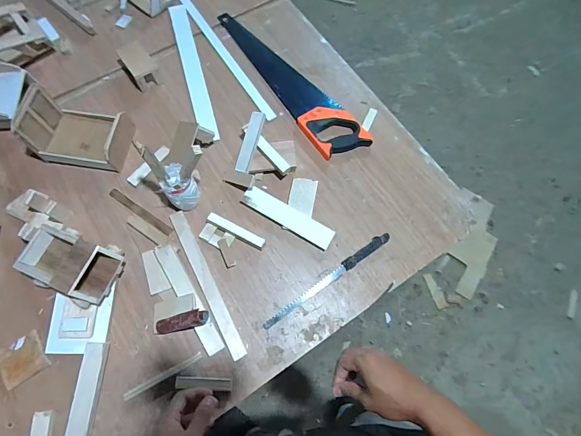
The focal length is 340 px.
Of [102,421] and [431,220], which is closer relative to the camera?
[102,421]

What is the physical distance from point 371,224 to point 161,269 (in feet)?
1.419

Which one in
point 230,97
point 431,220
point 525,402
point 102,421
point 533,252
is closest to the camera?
point 102,421

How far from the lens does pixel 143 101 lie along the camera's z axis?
0.818m

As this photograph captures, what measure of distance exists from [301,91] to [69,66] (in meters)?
0.570

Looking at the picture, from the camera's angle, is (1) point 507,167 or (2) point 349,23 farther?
(2) point 349,23

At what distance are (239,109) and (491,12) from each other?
1793 millimetres

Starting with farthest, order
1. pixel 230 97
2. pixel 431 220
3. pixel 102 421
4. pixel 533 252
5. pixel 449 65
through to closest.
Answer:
pixel 449 65 > pixel 533 252 > pixel 230 97 > pixel 431 220 > pixel 102 421

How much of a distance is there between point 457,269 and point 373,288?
93.1 cm

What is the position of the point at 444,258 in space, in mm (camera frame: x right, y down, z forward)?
(651, 170, 1449)

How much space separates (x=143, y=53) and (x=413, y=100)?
1396 mm

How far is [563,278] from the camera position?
1.427 metres

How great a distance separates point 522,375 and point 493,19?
5.771ft

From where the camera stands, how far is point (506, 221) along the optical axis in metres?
1.536

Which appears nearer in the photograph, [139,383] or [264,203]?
[139,383]

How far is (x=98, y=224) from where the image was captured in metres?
0.708

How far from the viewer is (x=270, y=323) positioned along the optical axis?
2.146 ft

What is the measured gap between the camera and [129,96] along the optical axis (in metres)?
0.821

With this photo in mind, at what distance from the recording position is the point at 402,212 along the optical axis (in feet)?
2.420

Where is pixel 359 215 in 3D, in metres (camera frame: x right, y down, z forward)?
(0.147, -0.005, 0.734)

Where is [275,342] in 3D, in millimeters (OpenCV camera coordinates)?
(-27, 232, 641)

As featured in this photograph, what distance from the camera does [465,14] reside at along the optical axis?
6.062 ft

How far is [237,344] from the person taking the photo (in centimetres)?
63.1
